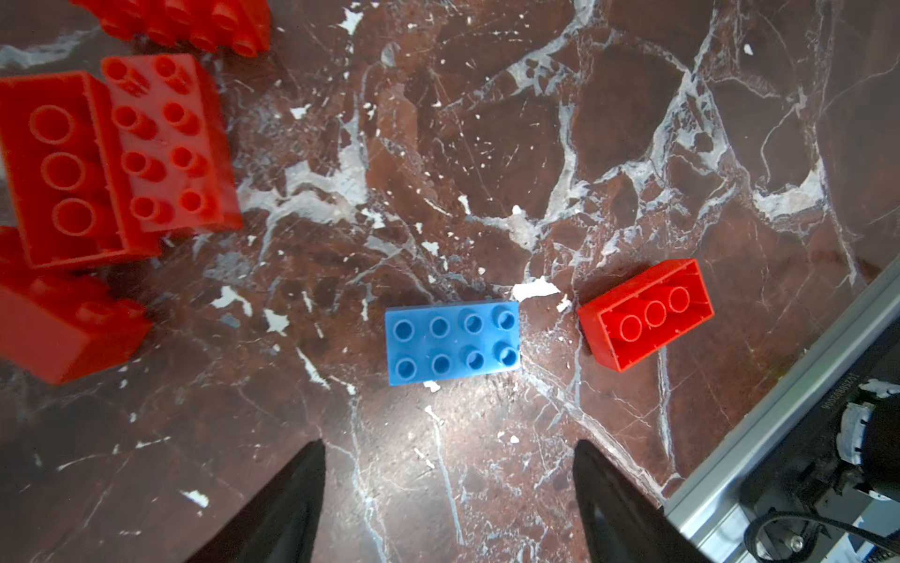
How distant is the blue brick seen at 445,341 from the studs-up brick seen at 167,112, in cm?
The distance from the studs-up brick seen at 167,112 to the blue brick seen at 445,341 is 14.1 cm.
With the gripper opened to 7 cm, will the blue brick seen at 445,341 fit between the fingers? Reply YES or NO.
YES
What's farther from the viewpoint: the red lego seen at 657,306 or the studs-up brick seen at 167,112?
Of the red lego seen at 657,306 and the studs-up brick seen at 167,112, the one with the larger depth is the red lego.
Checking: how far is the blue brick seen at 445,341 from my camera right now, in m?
Relative to the camera, the blue brick seen at 445,341 sits at a depth of 0.146 m.
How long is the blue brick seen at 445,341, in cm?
The estimated length of the blue brick seen at 445,341 is 6.3 cm.
